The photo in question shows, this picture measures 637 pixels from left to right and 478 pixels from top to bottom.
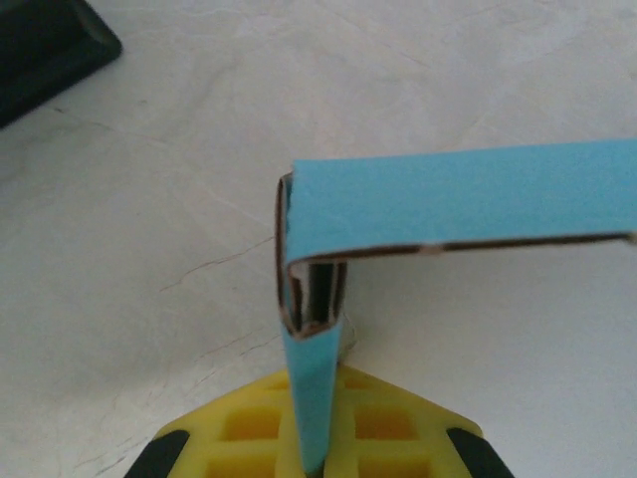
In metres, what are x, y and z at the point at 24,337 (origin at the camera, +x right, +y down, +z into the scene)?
(-0.084, 0.028, 0.113)

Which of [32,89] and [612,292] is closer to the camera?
[32,89]

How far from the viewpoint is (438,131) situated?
161mm

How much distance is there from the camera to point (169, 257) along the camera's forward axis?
12.6cm

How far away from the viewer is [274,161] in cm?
14.0

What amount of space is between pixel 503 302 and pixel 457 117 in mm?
80

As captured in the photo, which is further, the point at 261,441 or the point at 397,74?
the point at 397,74

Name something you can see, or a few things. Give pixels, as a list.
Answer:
- box (458,194)

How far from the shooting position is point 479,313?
15.9 centimetres

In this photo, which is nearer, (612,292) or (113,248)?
(113,248)

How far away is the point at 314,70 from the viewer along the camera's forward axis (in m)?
0.147

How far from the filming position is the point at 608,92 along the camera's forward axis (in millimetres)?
193

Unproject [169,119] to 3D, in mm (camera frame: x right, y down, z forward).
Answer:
(-48, -41, 130)

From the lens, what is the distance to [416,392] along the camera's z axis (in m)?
0.148

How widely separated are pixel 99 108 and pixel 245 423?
0.108 meters

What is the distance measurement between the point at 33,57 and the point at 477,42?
0.168m

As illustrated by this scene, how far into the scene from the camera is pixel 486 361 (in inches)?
6.22

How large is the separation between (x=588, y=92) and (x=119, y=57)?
208 mm
